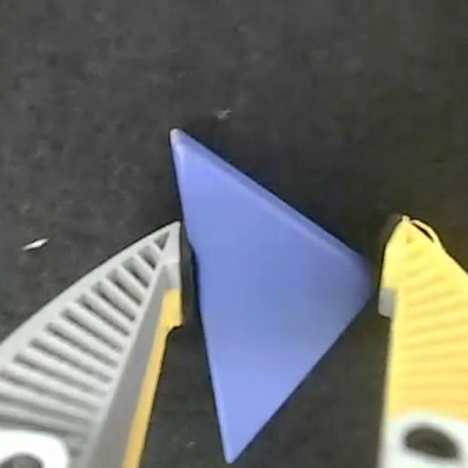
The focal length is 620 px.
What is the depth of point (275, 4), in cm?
10.6
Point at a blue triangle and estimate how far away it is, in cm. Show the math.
Pixel: (282, 286)
Edge pixels: (200, 296), (367, 267)
Size in the image = sqrt((367 - 200)**2 + (296 - 267)**2) = 169 px
Physical size ~ 3.0 cm
Depth = focal length * physical size / size in the image = 620 * 3.0 / 169 = 11.0 cm
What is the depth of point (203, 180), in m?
0.106
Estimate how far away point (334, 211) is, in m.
0.116
